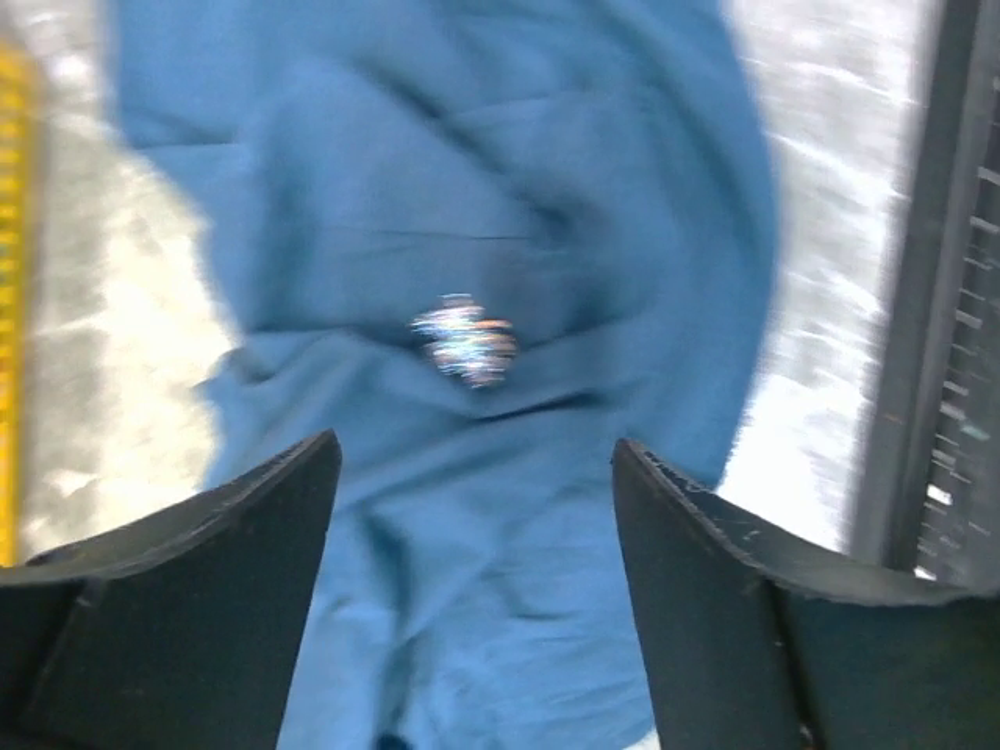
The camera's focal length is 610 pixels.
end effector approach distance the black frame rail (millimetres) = 59
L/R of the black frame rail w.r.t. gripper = right
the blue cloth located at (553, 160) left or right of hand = right
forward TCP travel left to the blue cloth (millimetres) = 166
